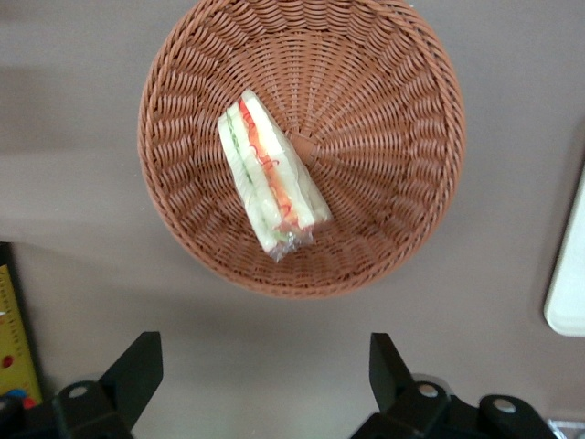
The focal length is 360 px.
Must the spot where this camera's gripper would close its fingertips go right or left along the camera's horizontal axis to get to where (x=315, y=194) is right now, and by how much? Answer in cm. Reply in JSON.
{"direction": "right", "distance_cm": 3.0}

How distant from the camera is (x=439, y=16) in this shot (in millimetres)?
320

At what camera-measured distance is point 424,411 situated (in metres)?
0.095

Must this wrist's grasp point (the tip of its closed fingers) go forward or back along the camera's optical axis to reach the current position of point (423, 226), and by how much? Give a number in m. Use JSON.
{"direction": "forward", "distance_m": 0.165}

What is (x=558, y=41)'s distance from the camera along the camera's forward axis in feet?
1.057

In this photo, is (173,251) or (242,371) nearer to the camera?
(173,251)

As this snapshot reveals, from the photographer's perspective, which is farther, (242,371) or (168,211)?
(242,371)

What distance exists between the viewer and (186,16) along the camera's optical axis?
281mm

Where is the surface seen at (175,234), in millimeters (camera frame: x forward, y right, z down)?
(352, -118, 10)

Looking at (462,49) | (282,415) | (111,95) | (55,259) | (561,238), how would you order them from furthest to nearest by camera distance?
1. (282,415)
2. (55,259)
3. (561,238)
4. (111,95)
5. (462,49)

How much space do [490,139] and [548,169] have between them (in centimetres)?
7.1

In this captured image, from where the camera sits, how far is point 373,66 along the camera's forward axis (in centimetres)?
32.8

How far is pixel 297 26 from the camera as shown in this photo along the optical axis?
1.047 feet

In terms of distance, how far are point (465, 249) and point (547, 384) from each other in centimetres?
23.1

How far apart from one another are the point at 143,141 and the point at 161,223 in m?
0.114

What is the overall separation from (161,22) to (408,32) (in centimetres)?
22.7

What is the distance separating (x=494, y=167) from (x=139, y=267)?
0.414 m

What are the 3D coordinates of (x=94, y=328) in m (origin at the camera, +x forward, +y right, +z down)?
(0.462, -0.263, 0.137)

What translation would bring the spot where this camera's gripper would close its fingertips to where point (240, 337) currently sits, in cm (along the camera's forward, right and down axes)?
(29.1, -5.7, 9.3)

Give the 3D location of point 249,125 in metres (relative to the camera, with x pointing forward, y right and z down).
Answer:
(0.302, -0.039, -0.084)

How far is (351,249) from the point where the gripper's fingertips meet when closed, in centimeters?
22.6

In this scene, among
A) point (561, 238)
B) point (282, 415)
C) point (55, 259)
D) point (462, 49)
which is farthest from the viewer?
point (282, 415)

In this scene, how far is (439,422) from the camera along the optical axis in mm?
92

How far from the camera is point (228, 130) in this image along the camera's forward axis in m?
0.311

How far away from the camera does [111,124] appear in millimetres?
370

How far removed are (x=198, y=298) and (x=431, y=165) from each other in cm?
30.6

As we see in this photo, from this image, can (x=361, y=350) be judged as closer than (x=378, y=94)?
No
